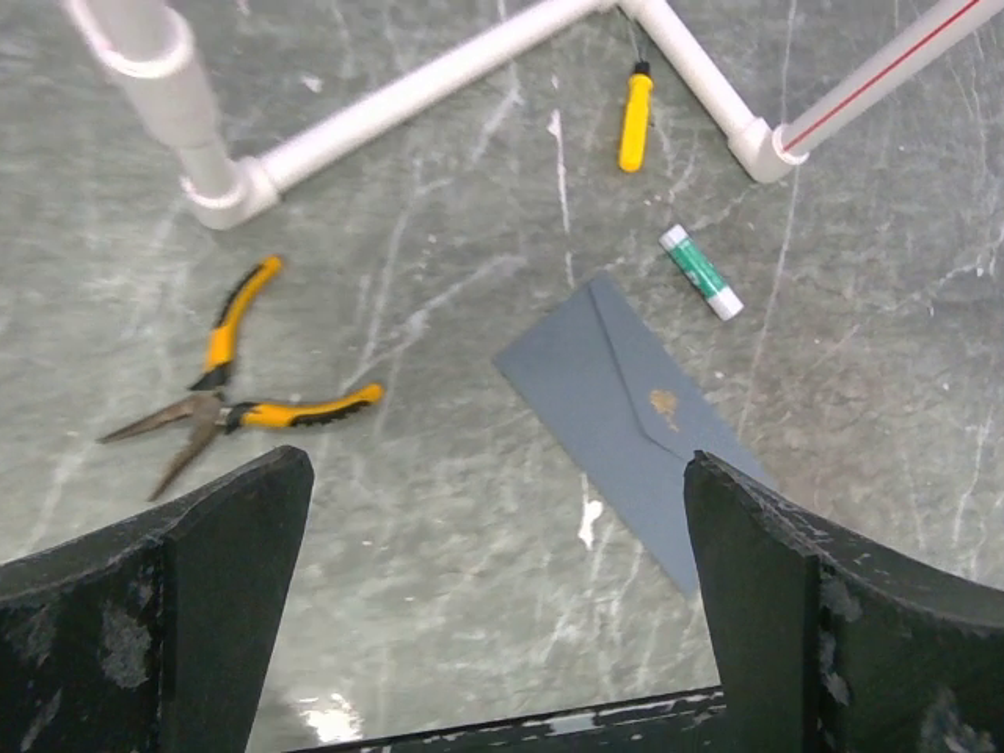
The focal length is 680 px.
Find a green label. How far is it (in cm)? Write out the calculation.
Pixel: (689, 259)
Opposite edges: (677, 245), (718, 292)
Span in pixels = sqrt((718 - 677)^2 + (292 - 245)^2) = 62 px
Physical span ≈ 4.7 cm
Distance = focal length * physical span / span in pixels = 680 * 4.7 / 62 = 51.5 cm
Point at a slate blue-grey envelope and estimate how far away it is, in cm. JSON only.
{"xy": [629, 416], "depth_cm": 49.2}
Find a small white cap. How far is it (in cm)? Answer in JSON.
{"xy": [727, 305], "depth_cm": 51.1}
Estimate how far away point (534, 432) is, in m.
0.472
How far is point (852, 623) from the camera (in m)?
0.075
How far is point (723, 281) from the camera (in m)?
0.536
